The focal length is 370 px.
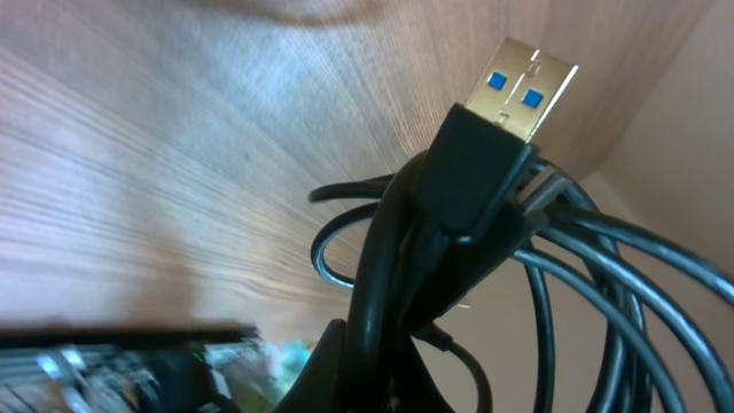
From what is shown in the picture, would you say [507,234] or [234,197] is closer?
[507,234]

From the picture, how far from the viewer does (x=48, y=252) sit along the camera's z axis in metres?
0.250

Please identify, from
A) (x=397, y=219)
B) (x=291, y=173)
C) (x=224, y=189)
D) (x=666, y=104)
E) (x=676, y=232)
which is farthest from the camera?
(x=676, y=232)

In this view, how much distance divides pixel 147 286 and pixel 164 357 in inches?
5.37

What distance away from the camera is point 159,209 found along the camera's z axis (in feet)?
0.878

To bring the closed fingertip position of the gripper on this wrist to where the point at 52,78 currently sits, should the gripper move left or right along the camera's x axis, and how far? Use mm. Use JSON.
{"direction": "left", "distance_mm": 141}

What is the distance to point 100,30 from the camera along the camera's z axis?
0.159m

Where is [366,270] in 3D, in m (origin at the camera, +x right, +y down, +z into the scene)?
(0.000, 0.014, 0.085)

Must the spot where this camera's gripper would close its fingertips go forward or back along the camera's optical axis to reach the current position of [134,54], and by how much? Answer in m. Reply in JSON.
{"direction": "forward", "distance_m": 0.078}

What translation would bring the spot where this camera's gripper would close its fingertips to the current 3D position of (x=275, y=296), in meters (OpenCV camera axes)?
(-0.130, 0.093, 0.432)

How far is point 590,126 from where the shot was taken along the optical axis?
1.893ft

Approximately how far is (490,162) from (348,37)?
16.8cm

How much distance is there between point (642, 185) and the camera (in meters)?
0.744

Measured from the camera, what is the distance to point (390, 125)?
32.2 centimetres

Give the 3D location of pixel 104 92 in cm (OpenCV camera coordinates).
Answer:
(-12.9, -5.7, 18.1)

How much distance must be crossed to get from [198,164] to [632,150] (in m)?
0.775

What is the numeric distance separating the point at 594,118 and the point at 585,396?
57.3cm

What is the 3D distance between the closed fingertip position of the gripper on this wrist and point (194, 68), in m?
0.171

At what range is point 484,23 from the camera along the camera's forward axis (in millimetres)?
272

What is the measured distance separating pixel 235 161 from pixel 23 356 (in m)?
0.251

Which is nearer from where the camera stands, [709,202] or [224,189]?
[224,189]

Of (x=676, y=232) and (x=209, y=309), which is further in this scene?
(x=676, y=232)

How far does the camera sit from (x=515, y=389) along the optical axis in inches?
31.52

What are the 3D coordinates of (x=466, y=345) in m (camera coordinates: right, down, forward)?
(0.227, 0.319, 0.853)

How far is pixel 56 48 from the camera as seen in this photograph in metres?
0.157

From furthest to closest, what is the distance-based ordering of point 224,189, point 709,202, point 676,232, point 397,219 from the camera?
point 676,232 > point 709,202 > point 224,189 > point 397,219

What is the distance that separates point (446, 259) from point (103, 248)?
0.916ft
